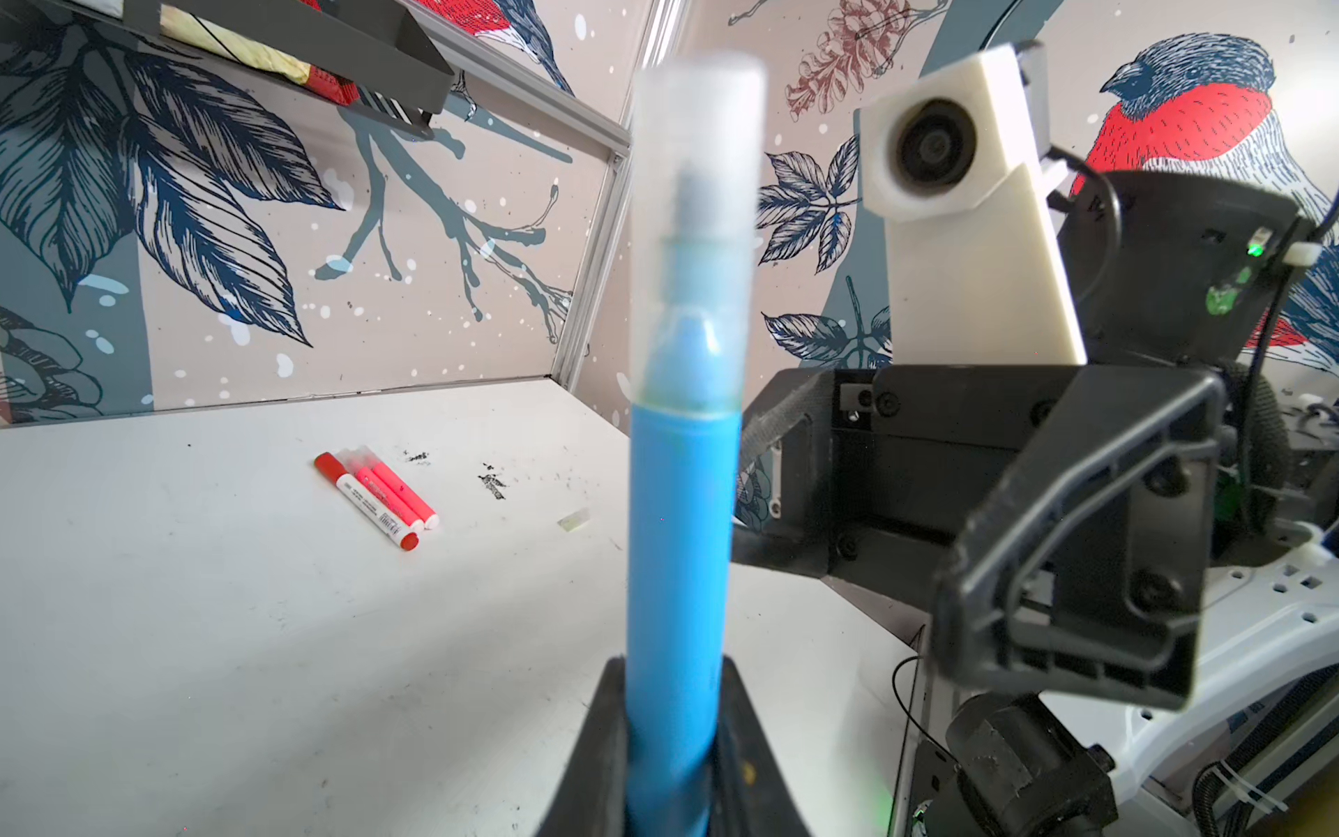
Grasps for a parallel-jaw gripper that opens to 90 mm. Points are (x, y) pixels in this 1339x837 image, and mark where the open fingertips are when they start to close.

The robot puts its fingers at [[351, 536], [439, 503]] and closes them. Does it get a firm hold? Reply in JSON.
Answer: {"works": true}

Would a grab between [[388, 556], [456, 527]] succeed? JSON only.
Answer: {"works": false, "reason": "off_balance"}

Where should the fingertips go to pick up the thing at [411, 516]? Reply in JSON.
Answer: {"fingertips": [[334, 516], [422, 488]]}

